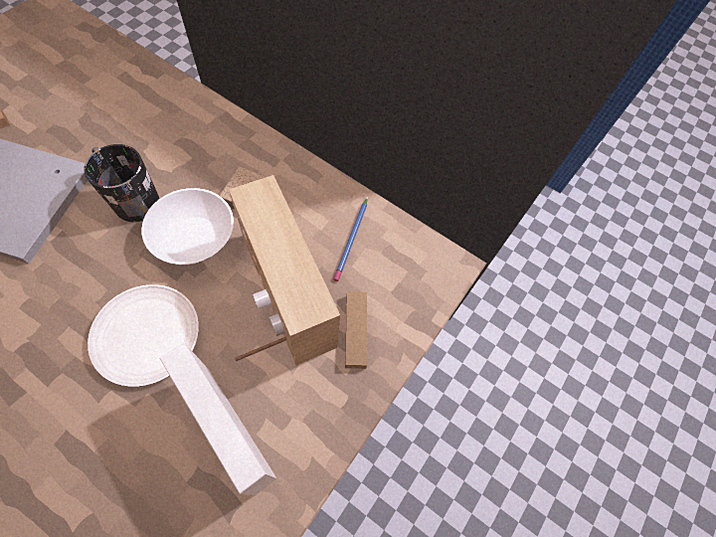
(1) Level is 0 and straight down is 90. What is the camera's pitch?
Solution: Roughly 63 degrees
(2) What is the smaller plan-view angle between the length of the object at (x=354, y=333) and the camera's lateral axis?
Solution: Roughly 90 degrees
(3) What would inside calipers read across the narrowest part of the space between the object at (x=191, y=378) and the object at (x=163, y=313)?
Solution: Roughly 2cm
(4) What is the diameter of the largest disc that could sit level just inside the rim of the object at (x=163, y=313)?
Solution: Roughly 13cm
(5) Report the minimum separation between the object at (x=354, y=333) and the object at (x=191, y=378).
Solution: Roughly 14cm
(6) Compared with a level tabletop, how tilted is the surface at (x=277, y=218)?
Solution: Roughly 0 degrees
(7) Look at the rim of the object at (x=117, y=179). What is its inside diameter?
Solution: Roughly 7cm
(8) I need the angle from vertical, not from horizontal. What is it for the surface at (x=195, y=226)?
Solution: Roughly 90 degrees
